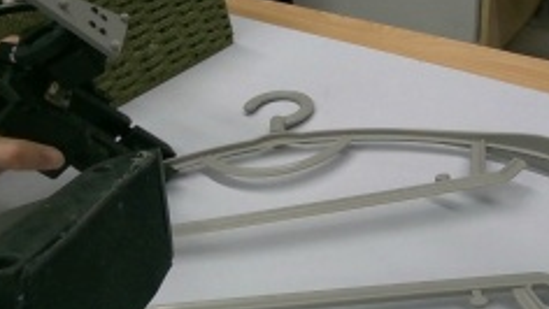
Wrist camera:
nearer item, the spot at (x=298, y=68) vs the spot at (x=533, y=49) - The spot at (x=298, y=68).
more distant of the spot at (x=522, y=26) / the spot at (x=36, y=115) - The spot at (x=522, y=26).
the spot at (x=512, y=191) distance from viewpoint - 33.4cm.
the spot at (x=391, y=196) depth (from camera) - 35.2cm.
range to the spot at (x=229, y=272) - 33.0cm.
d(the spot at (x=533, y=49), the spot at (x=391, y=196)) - 154.8cm.
